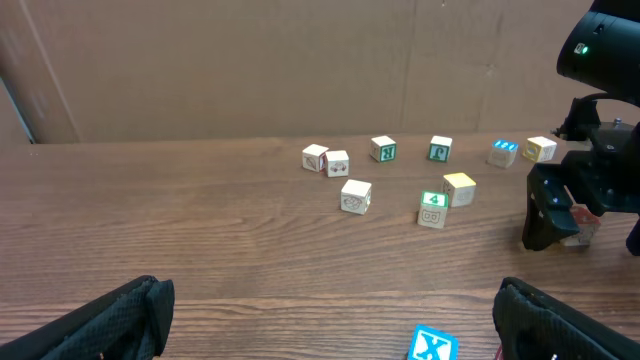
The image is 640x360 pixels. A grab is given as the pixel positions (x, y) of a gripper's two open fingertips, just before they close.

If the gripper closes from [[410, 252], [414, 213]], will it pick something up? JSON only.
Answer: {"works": false, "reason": "finger_hits_object"}

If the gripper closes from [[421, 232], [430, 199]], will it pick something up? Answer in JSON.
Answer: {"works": true}

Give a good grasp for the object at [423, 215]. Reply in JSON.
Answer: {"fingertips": [[409, 211], [453, 218]]}

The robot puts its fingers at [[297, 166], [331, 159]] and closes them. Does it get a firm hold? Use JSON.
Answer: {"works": true}

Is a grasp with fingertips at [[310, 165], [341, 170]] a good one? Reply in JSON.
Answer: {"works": false, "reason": "too_narrow"}

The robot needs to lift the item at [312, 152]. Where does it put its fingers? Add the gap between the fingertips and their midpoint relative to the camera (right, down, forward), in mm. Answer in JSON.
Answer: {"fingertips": [[317, 179], [358, 164]], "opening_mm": 75, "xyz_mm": [25, -14, 480]}

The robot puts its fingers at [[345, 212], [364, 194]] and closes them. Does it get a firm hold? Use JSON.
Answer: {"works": true}

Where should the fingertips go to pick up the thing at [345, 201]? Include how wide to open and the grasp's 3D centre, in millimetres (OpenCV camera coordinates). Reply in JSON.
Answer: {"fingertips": [[336, 198], [376, 208]], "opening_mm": 53, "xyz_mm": [44, 28, 410]}

